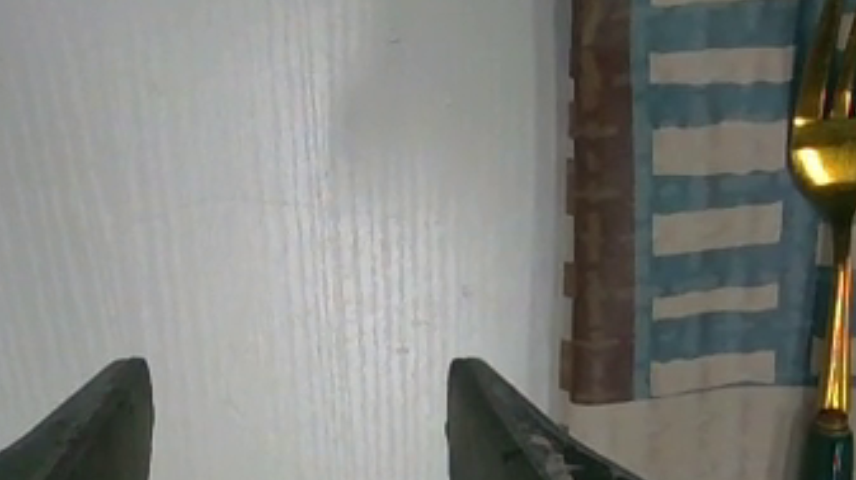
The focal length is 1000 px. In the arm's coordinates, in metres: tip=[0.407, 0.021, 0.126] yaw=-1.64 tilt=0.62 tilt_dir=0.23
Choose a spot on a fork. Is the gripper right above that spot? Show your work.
Fork: at (849, 113)
Where the gripper would land: (386, 207)
Gap right in the picture ≈ 0.103 m
Gap up in the picture ≈ 0.028 m
Picture right, in the arm's axes = (cos(yaw), sin(yaw)) = (cos(-1.64), sin(-1.64)) = (-0.069, -0.998)
Picture up, in the arm's axes = (-sin(yaw), cos(yaw)) = (0.998, -0.069)
Move = gap right × picture right + gap up × picture up = 0.103 × (-0.069, -0.998) + 0.028 × (0.998, -0.069) = (0.021, -0.105) m
Goal = tip + move = (0.407, 0.021) + (0.021, -0.105) = (0.428, -0.084) m
Distance to move = √(0.021² + (-0.105)²) = 0.107 m
Lined up (within 0.02 m)? 0.107 ≥ 0.02, so no
